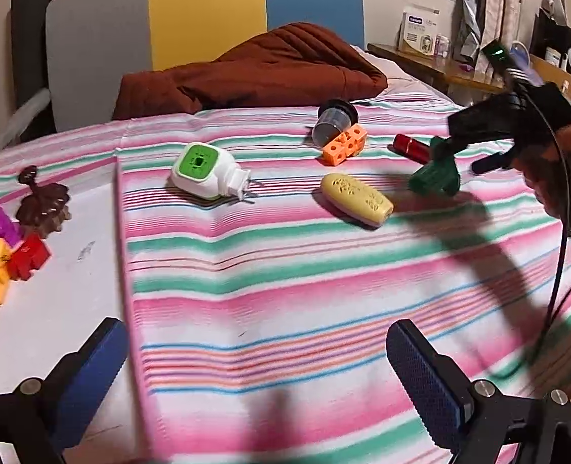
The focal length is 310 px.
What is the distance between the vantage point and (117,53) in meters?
0.76

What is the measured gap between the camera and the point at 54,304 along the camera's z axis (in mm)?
188

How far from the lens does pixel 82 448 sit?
0.12m

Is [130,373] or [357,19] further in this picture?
[357,19]

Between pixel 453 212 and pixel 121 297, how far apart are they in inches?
13.22

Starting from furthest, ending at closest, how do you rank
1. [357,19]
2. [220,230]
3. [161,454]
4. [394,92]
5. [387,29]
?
[387,29], [357,19], [394,92], [220,230], [161,454]

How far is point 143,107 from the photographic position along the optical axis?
0.46 metres

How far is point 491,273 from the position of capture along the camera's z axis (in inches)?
9.73

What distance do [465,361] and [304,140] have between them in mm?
331

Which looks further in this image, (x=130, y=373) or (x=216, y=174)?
(x=216, y=174)

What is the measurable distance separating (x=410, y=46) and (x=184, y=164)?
1.26 metres

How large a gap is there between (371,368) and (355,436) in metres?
0.05

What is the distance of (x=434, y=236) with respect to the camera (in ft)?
0.92

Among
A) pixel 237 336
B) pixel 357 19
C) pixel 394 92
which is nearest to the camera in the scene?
pixel 237 336

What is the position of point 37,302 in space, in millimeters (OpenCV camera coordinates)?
(-197, 59, 186)

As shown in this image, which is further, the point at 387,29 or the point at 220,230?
the point at 387,29

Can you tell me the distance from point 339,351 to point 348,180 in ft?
0.54

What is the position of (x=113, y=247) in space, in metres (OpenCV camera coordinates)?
(-0.146, 0.014, 0.237)

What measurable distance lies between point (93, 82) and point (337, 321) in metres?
1.03

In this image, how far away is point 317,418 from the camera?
0.15 m

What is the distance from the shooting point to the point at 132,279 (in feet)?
0.71

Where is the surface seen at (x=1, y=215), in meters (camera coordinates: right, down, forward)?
(-0.288, -0.016, 0.218)

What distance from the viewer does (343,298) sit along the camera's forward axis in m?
0.22
